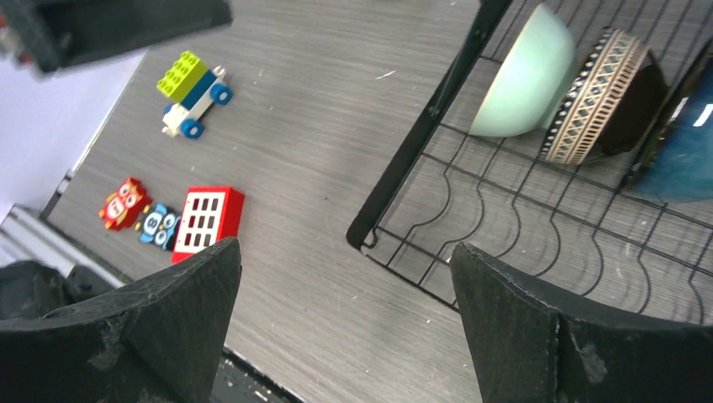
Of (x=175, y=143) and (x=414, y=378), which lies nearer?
(x=414, y=378)

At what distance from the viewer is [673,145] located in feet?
0.754

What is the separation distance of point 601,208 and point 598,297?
7.8 centimetres

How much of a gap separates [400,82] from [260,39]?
0.238 metres

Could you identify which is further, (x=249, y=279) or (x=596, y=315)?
(x=249, y=279)

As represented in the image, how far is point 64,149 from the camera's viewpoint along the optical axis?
61.3 cm

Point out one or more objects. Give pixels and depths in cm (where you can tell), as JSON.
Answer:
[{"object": "patterned band", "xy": [598, 101]}, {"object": "large black wire dish rack", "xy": [421, 126]}, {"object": "pale green ceramic bowl", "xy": [525, 80], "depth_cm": 27.7}]

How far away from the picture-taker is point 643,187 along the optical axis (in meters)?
0.259

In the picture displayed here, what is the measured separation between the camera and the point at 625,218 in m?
0.312

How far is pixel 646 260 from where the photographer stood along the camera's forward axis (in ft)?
0.985

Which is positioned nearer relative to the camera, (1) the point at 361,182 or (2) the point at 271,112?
(1) the point at 361,182

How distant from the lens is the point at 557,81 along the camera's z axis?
28.1cm

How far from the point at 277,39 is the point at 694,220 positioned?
51.8 cm

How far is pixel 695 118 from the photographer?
0.726ft

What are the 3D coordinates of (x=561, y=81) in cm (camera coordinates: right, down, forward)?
(16.3, -9.8, 28.2)

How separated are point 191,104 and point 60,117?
296 millimetres

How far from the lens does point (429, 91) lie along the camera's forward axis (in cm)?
42.3

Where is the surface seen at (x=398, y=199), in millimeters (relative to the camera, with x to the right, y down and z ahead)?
(51, -7, 396)
